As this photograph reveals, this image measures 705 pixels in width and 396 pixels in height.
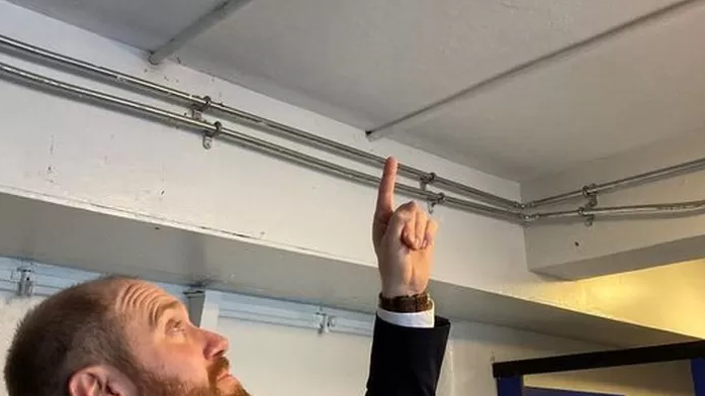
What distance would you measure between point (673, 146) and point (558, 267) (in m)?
0.41

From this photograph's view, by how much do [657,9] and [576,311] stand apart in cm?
105

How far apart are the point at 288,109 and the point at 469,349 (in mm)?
1022

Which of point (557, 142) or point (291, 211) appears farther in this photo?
point (557, 142)

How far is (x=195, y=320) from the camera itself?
1.71 m

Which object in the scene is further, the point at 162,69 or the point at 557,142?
the point at 557,142

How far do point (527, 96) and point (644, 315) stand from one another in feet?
3.70

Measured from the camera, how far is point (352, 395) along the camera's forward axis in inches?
79.5

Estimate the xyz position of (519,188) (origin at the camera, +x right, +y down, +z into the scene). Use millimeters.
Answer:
(447, -26, 2131)

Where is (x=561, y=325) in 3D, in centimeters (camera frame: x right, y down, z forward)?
(63, 39, 241)

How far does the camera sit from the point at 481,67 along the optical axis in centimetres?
150

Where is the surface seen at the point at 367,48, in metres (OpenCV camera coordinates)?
(0.03, -0.27, 1.43)

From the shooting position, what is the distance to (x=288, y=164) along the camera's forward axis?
159cm

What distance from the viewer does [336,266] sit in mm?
1644

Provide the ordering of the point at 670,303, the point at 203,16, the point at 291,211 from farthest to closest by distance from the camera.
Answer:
1. the point at 670,303
2. the point at 291,211
3. the point at 203,16

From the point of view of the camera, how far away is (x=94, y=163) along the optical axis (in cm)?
129

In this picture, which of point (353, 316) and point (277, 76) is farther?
point (353, 316)

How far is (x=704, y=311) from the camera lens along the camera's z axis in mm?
2814

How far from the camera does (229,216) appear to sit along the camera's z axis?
1441mm

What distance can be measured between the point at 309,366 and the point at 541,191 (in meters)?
0.76

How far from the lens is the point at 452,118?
1.73 meters

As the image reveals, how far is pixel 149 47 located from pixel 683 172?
1.23m

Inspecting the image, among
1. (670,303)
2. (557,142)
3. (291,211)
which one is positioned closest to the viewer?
(291,211)
